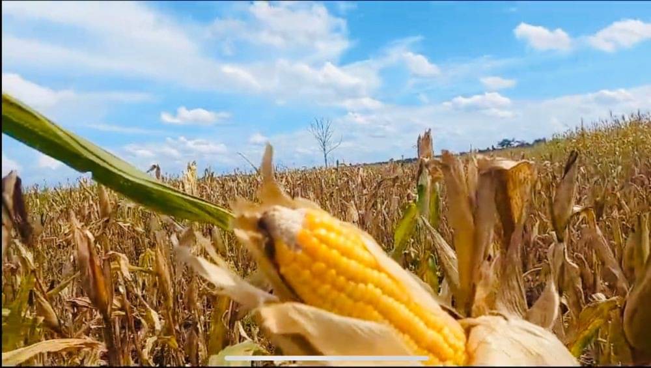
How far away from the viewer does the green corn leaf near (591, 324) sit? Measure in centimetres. 141.5 cm, roughly.
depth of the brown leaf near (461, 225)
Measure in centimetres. About 120.3 cm.
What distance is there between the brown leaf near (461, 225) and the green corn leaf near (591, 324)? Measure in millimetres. Straight line: 356 mm.
